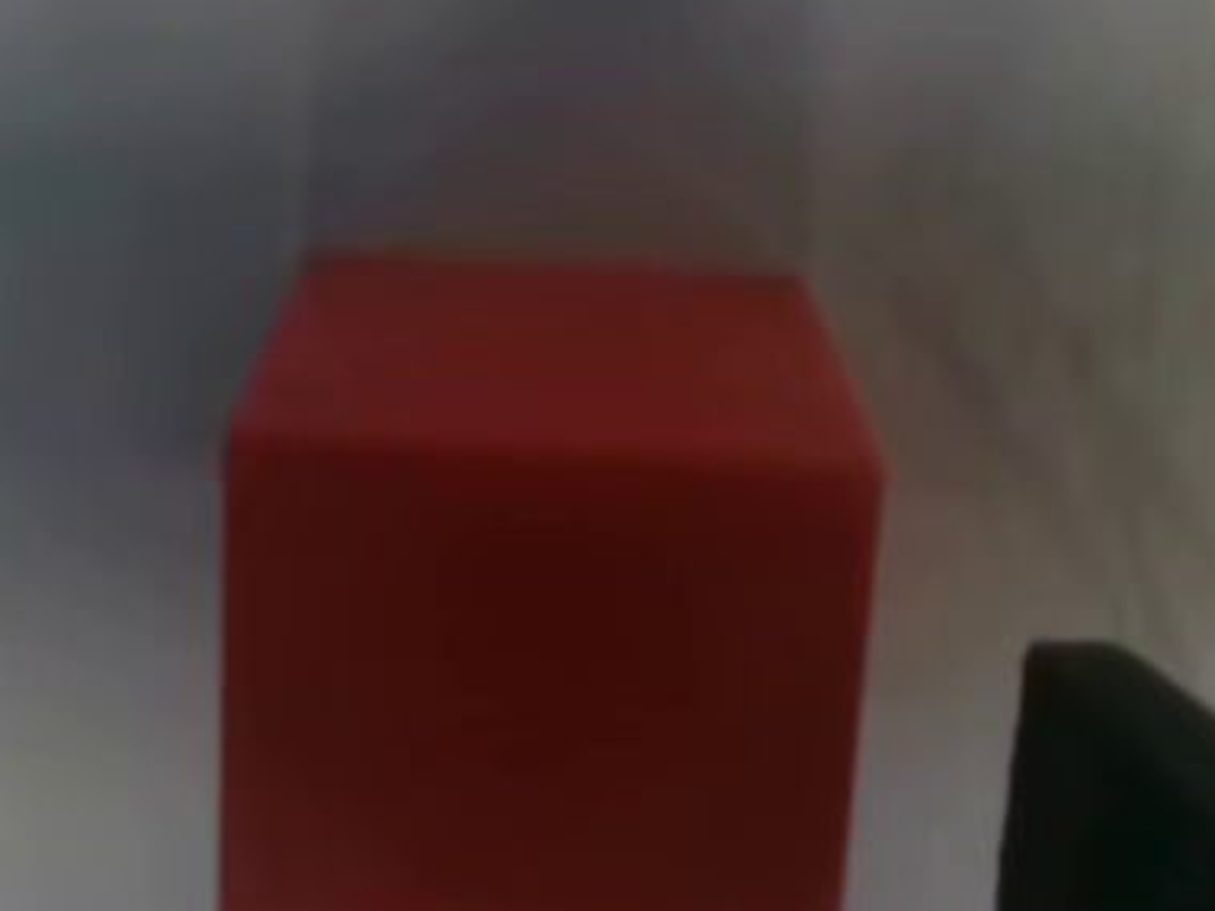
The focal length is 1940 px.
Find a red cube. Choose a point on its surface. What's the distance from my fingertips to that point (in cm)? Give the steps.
Where the fingertips would meet: at (507, 710), depth ≈ 12.4 cm
Red cube: at (553, 511), depth ≈ 11.8 cm
Forward = object depth − fingertip depth = 11.8 − 12.4 = -0.6 cm
Right of the fingertips ≈ 0.3 cm
Down from the fingertips ≈ -1.3 cm
Straight-line distance = √(forward² + right² + down²) = √((-0.6)² + 0.3² + (-1.3)²) = 1.5 cm
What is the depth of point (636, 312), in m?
0.149
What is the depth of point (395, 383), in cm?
12.7
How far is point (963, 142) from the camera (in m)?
0.155
